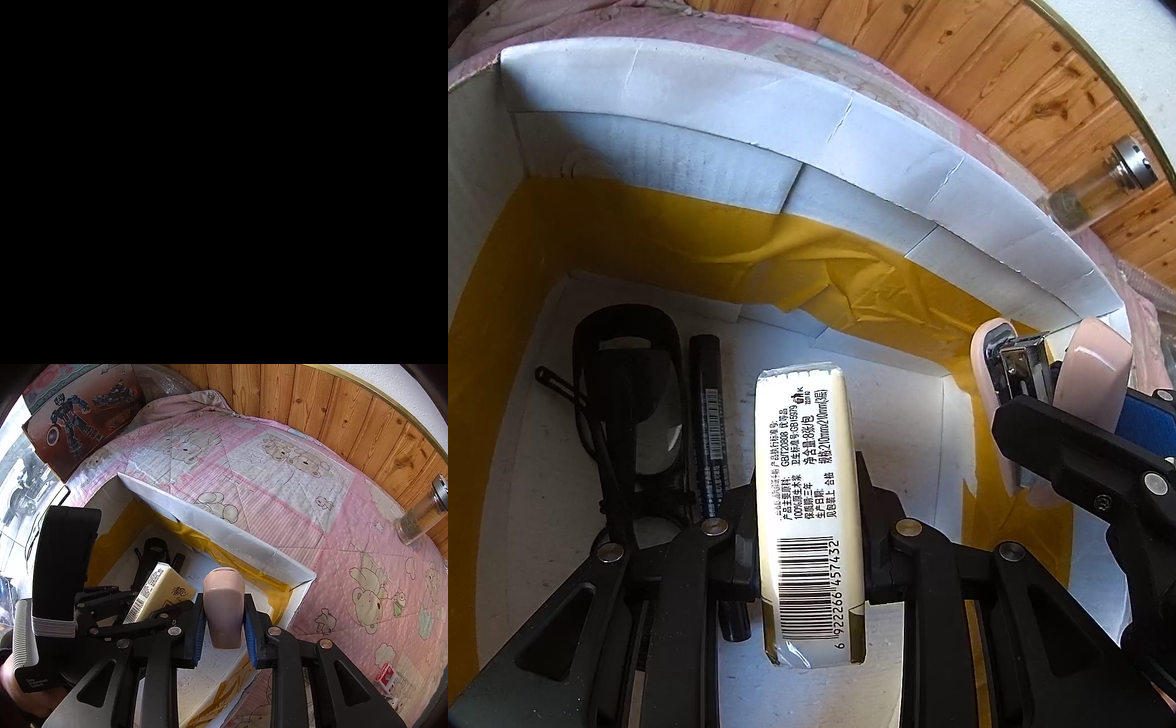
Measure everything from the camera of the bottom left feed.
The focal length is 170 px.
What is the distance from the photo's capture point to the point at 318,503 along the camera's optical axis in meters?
0.262

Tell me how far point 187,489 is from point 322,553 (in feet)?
0.819

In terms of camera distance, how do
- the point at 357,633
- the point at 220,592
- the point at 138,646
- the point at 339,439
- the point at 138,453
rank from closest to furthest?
the point at 138,646
the point at 220,592
the point at 357,633
the point at 339,439
the point at 138,453

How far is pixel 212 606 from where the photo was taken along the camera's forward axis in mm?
97

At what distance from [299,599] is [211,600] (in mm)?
58

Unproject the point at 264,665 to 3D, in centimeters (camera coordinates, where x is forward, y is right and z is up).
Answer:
(6.6, 1.9, -5.1)

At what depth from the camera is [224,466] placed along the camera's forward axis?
0.307 m

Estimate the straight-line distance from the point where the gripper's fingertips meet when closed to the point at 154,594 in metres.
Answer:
0.063

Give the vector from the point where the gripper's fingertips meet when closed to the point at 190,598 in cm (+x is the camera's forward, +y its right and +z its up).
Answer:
(5.0, -3.7, -1.2)

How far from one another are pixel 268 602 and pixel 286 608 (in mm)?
69

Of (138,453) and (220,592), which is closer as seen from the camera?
(220,592)

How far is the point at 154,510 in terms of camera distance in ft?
0.601

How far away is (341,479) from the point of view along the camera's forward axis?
28.3cm

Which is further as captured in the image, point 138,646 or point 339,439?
point 339,439

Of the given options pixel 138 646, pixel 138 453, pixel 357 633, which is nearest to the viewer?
pixel 138 646

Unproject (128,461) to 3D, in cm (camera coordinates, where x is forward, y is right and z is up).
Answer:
(35.1, -24.6, 24.0)

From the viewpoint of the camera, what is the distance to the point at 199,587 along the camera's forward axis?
22.4cm

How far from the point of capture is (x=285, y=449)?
0.322 m

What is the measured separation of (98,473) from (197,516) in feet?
1.472

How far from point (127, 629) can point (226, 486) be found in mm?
266

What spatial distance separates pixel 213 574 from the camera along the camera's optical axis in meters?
0.100

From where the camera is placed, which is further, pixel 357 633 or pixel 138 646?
pixel 357 633

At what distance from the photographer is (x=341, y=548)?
230 mm

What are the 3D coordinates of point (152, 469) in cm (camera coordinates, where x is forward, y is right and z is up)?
(32.4, -15.7, 18.7)

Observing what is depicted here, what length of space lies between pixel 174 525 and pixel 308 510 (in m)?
0.215

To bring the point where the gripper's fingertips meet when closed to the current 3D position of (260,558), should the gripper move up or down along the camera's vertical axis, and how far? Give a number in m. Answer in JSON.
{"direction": "up", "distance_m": 0.034}

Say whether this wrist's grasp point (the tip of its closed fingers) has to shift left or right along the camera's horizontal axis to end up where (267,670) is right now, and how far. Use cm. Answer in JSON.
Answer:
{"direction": "right", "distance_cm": 5.4}
